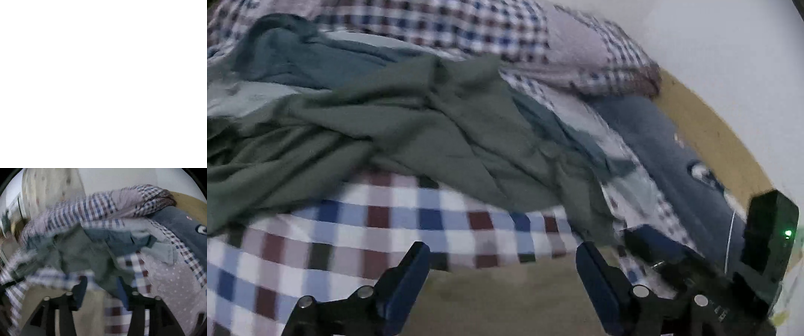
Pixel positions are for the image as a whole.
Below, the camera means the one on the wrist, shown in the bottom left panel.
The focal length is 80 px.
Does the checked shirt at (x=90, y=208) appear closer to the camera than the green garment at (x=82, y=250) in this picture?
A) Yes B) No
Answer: B) No
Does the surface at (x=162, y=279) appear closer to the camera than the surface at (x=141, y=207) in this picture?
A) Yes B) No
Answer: A) Yes
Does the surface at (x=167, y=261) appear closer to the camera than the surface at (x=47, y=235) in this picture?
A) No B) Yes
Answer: B) Yes
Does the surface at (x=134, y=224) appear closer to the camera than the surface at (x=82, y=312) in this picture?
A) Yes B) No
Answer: B) No
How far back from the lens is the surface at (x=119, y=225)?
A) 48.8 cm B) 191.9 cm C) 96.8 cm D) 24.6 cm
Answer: A) 48.8 cm
